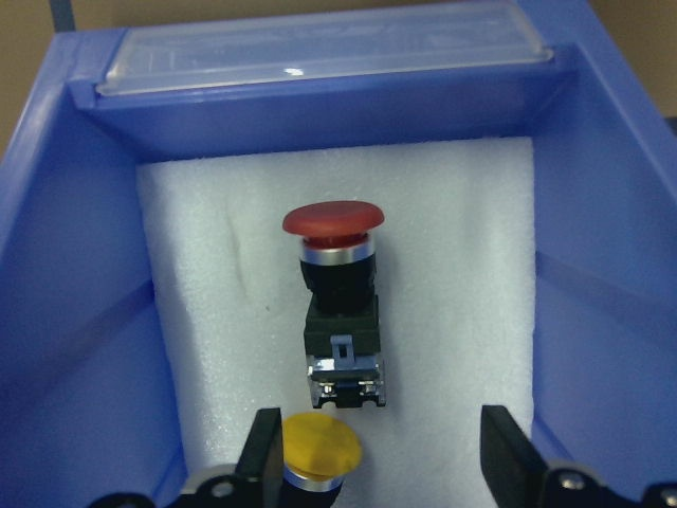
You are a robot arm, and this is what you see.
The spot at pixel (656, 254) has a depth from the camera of 14 cm.
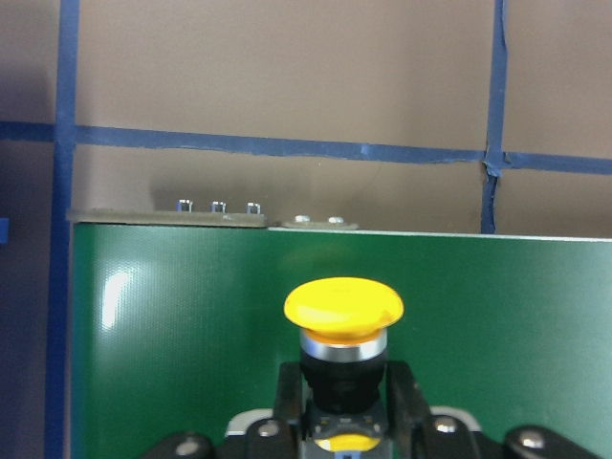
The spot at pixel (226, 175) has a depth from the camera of 25 cm.
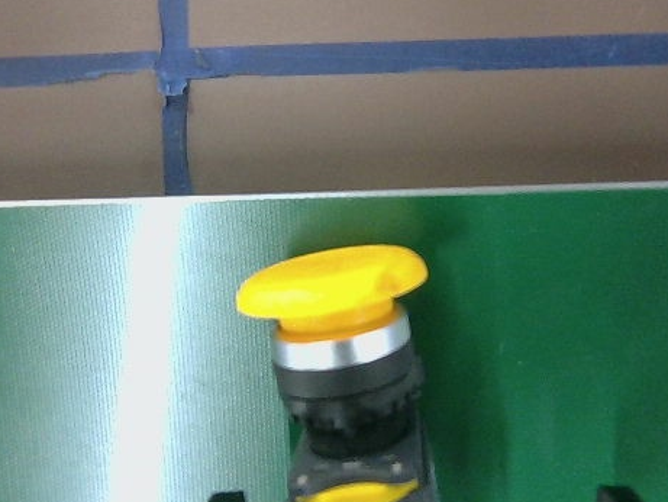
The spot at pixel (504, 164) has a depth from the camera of 22 cm.
